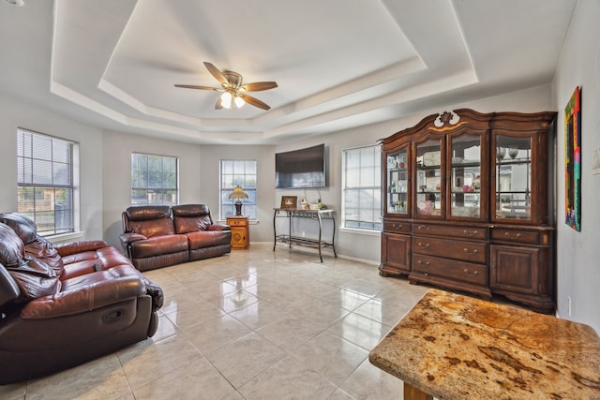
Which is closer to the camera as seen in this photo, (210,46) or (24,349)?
(24,349)

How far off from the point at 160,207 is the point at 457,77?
5.32 meters

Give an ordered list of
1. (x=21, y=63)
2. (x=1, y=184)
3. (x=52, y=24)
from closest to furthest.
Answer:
(x=52, y=24), (x=21, y=63), (x=1, y=184)

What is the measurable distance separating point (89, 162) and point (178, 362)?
14.5ft

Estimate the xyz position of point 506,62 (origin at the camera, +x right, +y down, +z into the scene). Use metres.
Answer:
(2.01, -1.34, 2.47)

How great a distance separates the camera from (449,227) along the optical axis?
319 centimetres

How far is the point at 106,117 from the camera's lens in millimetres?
4191

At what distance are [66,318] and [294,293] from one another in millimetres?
2113

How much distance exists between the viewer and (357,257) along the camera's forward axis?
4695 millimetres

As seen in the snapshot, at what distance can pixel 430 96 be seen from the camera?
3.25 meters

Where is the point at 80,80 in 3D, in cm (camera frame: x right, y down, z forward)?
(-268, -146, 310)

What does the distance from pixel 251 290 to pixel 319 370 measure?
1.63 meters

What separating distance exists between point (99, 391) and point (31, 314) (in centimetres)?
65

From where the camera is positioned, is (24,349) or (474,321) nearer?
(474,321)

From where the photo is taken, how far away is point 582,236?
1.68 metres

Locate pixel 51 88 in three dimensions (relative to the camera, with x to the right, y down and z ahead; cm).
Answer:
(-305, -137, 312)

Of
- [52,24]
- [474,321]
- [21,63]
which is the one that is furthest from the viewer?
[21,63]

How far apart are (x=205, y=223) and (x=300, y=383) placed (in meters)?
4.29

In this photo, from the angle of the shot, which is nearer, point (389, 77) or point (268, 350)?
point (268, 350)

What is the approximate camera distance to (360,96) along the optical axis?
3531mm

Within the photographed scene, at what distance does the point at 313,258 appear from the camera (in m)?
4.89

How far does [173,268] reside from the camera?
167 inches

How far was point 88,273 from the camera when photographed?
8.79 feet
